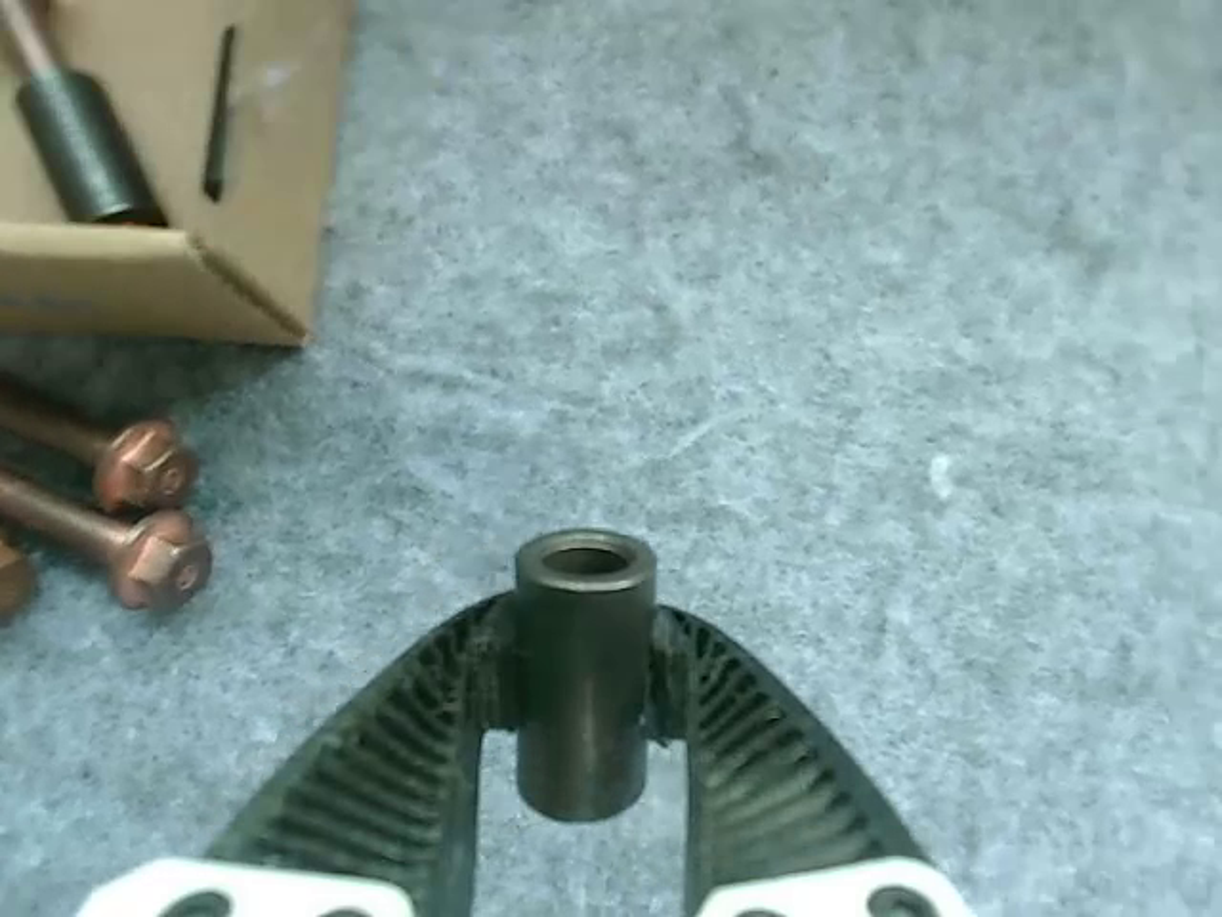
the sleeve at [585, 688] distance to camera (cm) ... 10.4
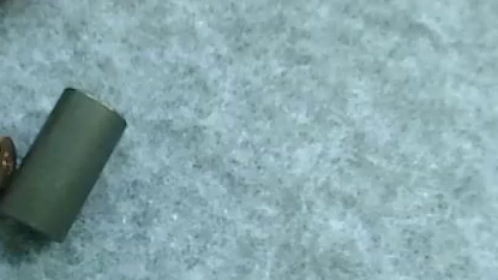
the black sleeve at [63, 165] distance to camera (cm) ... 12.4
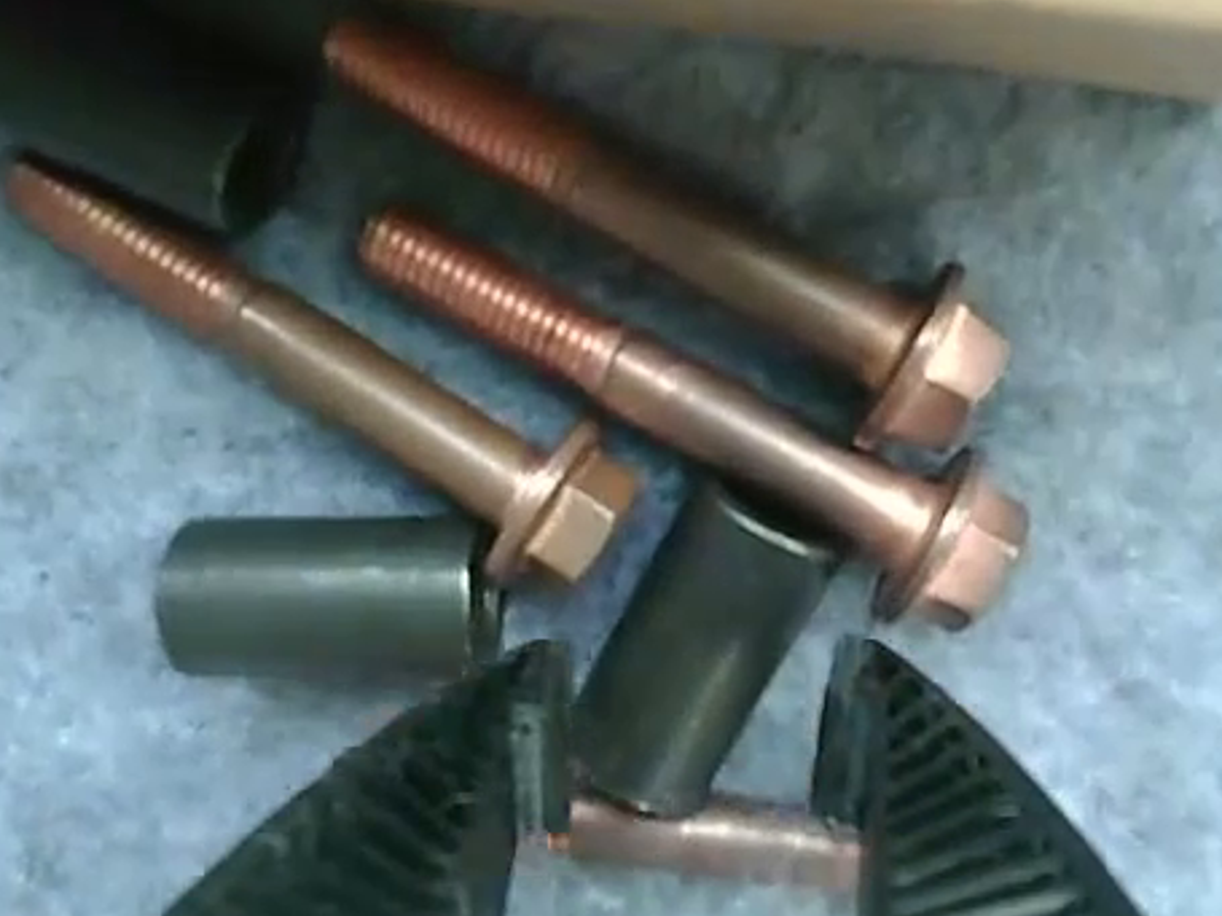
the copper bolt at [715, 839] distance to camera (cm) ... 13.4
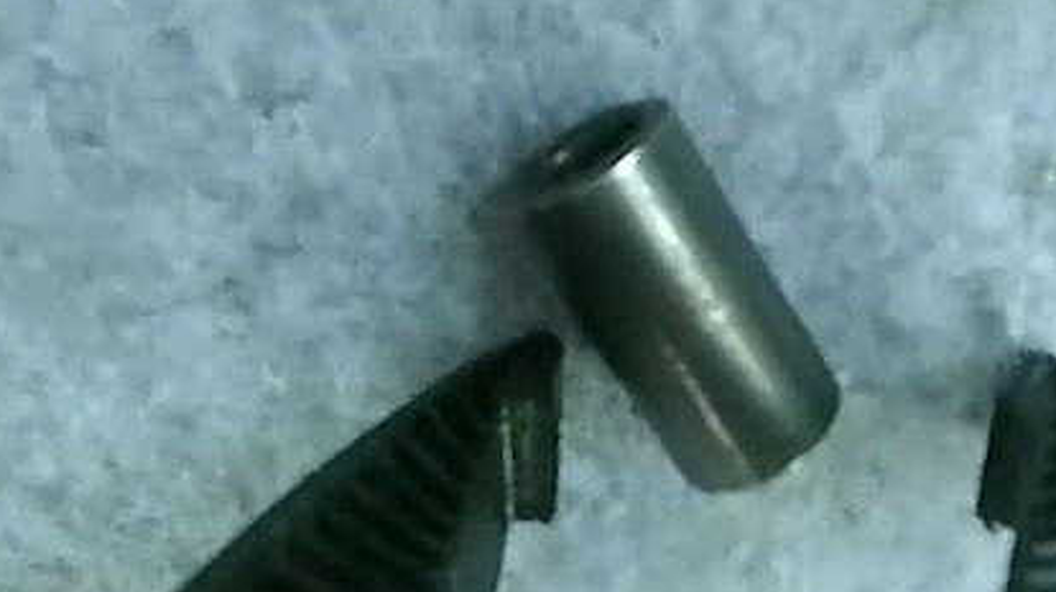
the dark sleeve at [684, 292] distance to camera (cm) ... 9.9
